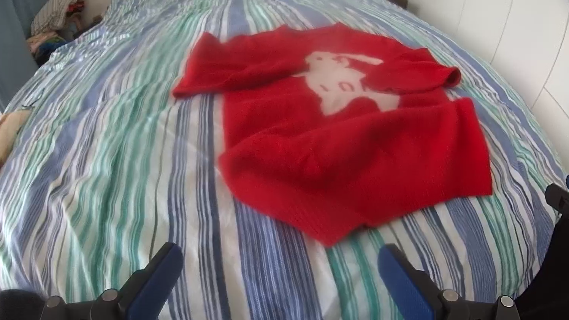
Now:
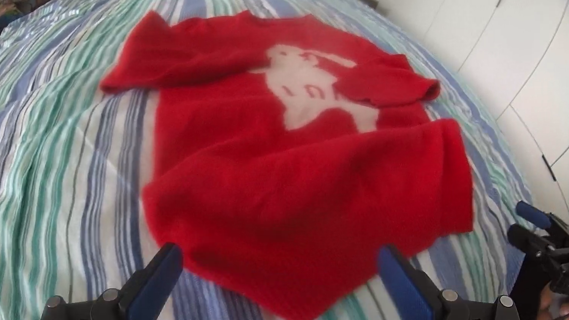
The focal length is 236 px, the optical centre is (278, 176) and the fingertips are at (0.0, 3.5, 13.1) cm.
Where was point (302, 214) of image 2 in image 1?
[334, 170]
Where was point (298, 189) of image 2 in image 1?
[330, 153]
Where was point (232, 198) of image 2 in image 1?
[282, 159]
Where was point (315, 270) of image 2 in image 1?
[345, 207]
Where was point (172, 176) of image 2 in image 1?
[239, 147]
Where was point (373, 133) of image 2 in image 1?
[390, 112]
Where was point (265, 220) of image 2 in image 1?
[307, 173]
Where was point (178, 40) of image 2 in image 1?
[231, 54]
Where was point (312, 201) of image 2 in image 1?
[341, 161]
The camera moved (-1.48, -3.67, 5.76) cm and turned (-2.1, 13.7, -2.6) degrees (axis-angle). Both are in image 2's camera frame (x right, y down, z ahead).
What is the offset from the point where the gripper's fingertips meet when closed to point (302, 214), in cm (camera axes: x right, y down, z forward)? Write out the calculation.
Same point in image 1: (334, 170)
Lens distortion: small
Without the rotation = (334, 170) rotated by (2.1, -13.7, 2.6) degrees = (277, 163)
Parallax in y = 163 - 214 = -51 px
Pixels from centre = 163 - 176 = -13 px
Depth = (focal length * move down - pixels from centre * move ahead) / parallax = (236 * (-3.67) - (-13) * 5.76) / (-51) = (-866.12 - (-74.88)) / (-51) = -791.24 / (-51) = 15.5 cm
Right of the camera = (x - centre x) * depth / focal length = (302 - 278) * 15.5 / 236 = 1.6 cm
Down from the camera = (y - centre y) * depth / focal length = (214 - 176) * 15.5 / 236 = 2.5 cm
Offset = (right, down, depth) - fingertips = (1.6, 2.5, 15.5) - (0.0, 3.5, 13.1) = (1.6, -1.0, 2.4) cm
If I closed now, would that point be between the fingertips? no
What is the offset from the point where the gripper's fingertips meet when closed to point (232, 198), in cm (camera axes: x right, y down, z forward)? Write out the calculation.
Same point in image 1: (282, 159)
Lens distortion: small
Without the rotation = (282, 159) rotated by (2.1, -13.7, 2.6) degrees = (226, 149)
Parallax in y = 149 - 198 = -49 px
Pixels from centre = 149 - 176 = -27 px
Depth = (focal length * move down - pixels from centre * move ahead) / parallax = (236 * (-3.67) - (-27) * 5.76) / (-49) = (-866.12 - (-155.52)) / (-49) = -710.6 / (-49) = 14.5 cm
Right of the camera = (x - centre x) * depth / focal length = (232 - 278) * 14.5 / 236 = -2.8 cm
Down from the camera = (y - centre y) * depth / focal length = (198 - 176) * 14.5 / 236 = 1.4 cm
Offset = (right, down, depth) - fingertips = (-2.8, 1.4, 14.5) - (0.0, 3.5, 13.1) = (-2.8, -2.1, 1.4) cm
If I closed now, would that point be between the fingertips? no
